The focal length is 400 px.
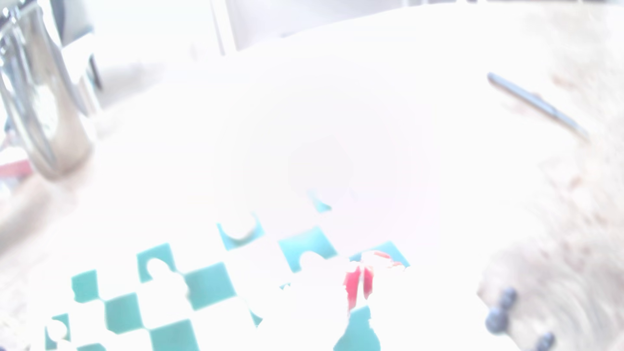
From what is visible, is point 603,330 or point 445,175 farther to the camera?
point 445,175

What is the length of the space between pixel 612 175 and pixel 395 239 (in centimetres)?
23.8

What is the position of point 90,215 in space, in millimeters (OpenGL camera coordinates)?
(-220, -29, -309)

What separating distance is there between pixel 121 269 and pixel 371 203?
0.651 feet

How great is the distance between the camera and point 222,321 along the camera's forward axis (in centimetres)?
22.6

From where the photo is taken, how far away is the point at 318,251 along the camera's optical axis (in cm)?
26.5

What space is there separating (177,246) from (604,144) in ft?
1.396

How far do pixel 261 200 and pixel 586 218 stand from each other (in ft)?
0.872

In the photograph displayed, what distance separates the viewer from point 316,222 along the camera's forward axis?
28.6cm

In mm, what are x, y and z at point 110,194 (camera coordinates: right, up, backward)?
(-206, -10, -329)

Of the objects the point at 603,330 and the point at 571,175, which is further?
the point at 571,175

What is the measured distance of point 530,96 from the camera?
1.341 feet

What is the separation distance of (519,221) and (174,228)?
0.264m

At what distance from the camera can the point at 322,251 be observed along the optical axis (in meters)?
0.265

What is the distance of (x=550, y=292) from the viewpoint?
216 mm

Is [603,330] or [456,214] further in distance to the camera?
[456,214]

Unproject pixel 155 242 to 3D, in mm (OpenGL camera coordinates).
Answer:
(-133, -45, -281)

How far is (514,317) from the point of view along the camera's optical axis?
0.208 metres

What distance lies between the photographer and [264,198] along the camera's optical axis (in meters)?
0.309

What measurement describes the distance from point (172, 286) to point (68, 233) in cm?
14.2

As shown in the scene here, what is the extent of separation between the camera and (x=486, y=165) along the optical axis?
0.318 meters
